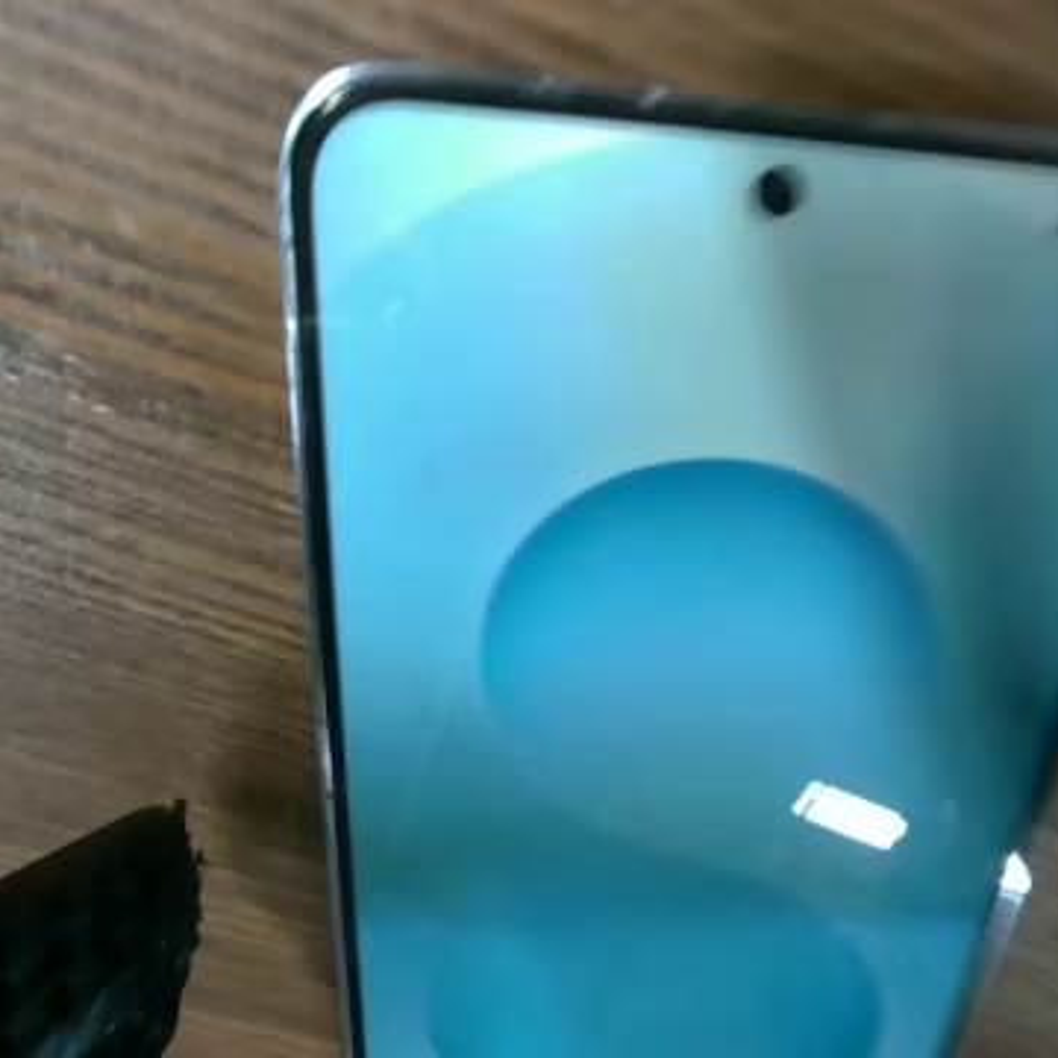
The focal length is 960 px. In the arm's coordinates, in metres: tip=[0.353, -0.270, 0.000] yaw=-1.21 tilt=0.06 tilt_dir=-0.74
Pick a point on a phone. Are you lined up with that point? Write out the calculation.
Phone: pixel (756, 368)
Spot straight below the gripper: (646, 846)
Gap right in the image ~ 0.009 m
Gap up in the image ~ 0.050 m
Image right, in the arm's axes = (cos(yaw), sin(yaw)) = (cos(-1.21), sin(-1.21)) = (0.353, -0.936)
Image up, in the arm's axes = (-sin(yaw), cos(yaw)) = (0.936, 0.353)
Move = gap right * image right + gap up * image up = 0.009 * (0.353, -0.936) + 0.050 * (0.936, 0.353) = (0.050, 0.009) m
New position = tip + move = (0.353, -0.270) + (0.050, 0.009) = (0.403, -0.261) m
Distance to move = sqrt(0.050**2 + 0.009**2) = 0.051 m
Lined up (within 0.02 m)? 0.051 >= 0.02, so no
